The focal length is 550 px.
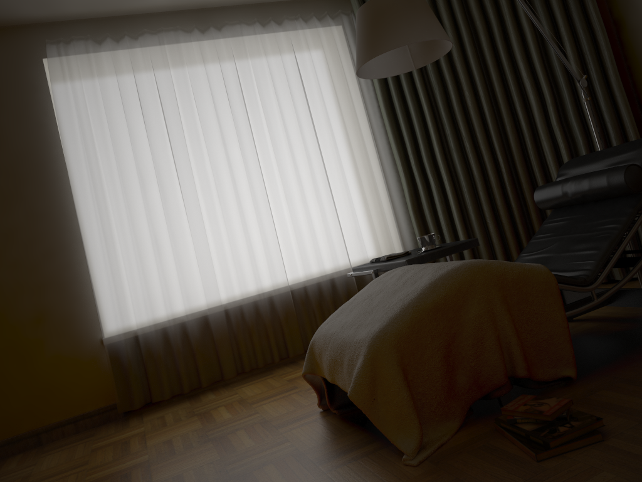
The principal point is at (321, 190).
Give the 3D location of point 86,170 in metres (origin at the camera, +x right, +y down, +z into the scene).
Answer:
(-1.42, -0.12, 3.34)

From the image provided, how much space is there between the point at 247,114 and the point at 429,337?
7.49ft

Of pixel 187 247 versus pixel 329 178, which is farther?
pixel 329 178

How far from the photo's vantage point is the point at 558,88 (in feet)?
11.6

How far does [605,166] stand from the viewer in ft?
8.53

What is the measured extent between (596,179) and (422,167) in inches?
60.8

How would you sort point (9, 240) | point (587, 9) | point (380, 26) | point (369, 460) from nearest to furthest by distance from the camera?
point (369, 460) < point (380, 26) < point (9, 240) < point (587, 9)

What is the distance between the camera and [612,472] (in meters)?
1.34

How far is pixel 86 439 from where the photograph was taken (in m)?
2.99

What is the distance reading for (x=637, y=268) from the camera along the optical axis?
2253 millimetres

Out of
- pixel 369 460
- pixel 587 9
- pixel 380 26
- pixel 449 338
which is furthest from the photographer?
pixel 587 9

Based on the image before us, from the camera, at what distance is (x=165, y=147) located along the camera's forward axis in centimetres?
353

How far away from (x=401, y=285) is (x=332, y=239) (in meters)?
1.67

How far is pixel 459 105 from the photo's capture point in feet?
12.3

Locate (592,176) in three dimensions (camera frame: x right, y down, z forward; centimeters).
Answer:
(123, -7, 250)

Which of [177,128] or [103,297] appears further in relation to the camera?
[177,128]

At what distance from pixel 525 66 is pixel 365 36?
1.65m

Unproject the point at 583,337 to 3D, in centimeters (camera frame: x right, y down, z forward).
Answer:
(118, 66, 248)

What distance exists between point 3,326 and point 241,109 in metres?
1.92

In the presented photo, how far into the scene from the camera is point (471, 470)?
1.54m

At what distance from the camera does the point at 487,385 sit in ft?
6.22

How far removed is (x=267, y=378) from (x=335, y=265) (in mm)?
861
